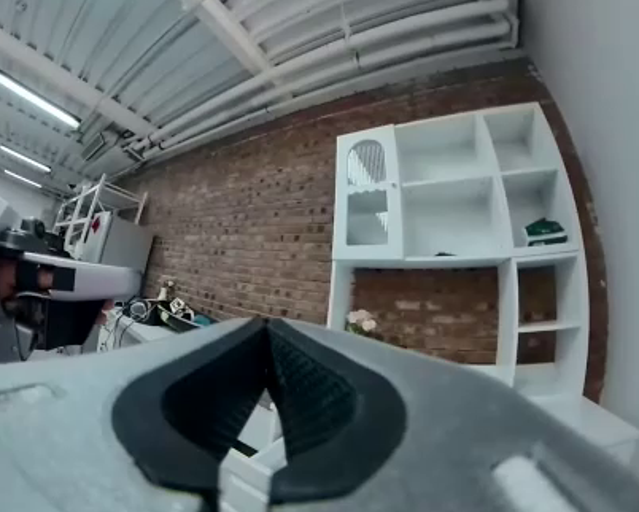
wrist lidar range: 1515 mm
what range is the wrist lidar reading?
the wrist lidar reads 1515 mm.
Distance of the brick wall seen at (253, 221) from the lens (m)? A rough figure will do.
approximately 1.8m
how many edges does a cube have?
a cube has 12 edges.
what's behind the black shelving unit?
the unit is white, with a brick wall behind it
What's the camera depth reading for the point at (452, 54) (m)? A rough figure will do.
approximately 1.2m
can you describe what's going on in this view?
it's an indoor room with a brick wall, a white shelving unit that's mostly empty, and a metal ceiling with pipes running along it. the gripper's dark fingertips are in the foreground, and there's some equipment and clutter off to the left.
